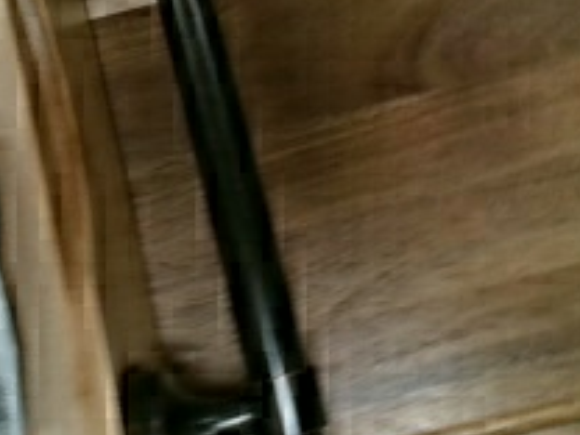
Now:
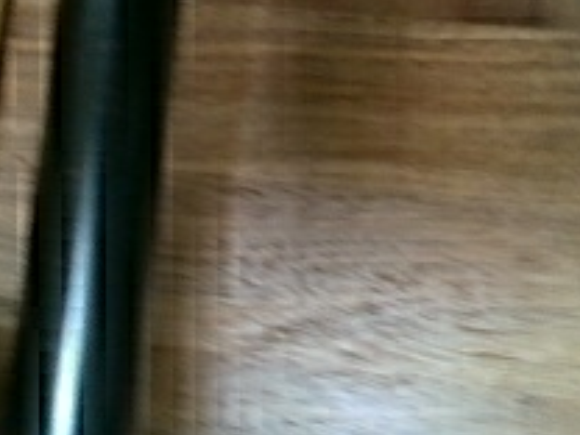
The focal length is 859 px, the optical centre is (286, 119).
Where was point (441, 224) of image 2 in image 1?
[406, 215]
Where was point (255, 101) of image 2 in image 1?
[284, 185]
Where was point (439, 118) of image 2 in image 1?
[384, 159]
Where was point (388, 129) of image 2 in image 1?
[360, 174]
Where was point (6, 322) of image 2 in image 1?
[190, 356]
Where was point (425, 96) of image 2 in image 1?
[372, 150]
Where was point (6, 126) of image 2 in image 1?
[147, 250]
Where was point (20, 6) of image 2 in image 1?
[131, 178]
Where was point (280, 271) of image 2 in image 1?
[330, 273]
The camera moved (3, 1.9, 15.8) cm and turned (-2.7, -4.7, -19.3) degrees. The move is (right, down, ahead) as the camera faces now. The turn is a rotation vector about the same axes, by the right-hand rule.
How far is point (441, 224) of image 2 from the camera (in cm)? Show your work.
In image 1: (406, 215)
Lens distortion: small
With the camera's turn undone = (406, 215) rotated by (2.7, 4.7, 19.3) degrees = (444, 222)
Disparity in x = 444 - 441 = 3 px, too small to triangulate
Depth ~ 20.6 cm
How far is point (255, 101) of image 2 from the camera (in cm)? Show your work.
In image 1: (284, 185)
Lens distortion: small
With the camera's turn undone = (284, 185) rotated by (2.7, 4.7, 19.3) degrees = (338, 153)
Disparity in x = 338 - 255 = 83 px
Pixels from centre = 338 - 286 = 52 px
Depth = (focal length * move right - pixels from centre * move ahead) / disparity = (859 * 3 - 52 * 15.8) / 83 = (2577 - 821.6) / 83 = 1755.4 / 83 = 21.1 cm
